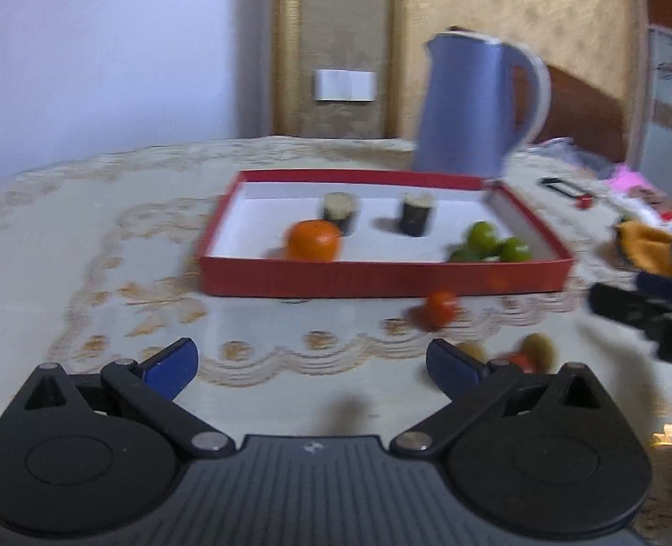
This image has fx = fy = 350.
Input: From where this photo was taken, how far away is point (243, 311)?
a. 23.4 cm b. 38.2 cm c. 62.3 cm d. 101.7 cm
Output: a. 23.4 cm
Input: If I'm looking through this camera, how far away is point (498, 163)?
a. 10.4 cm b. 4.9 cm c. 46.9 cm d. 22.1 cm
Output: c. 46.9 cm
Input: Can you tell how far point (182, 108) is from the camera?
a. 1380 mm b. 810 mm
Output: b. 810 mm
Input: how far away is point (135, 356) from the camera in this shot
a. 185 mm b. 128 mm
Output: a. 185 mm
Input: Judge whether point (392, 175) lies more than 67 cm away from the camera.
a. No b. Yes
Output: a. No
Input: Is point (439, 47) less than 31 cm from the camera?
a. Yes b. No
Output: b. No
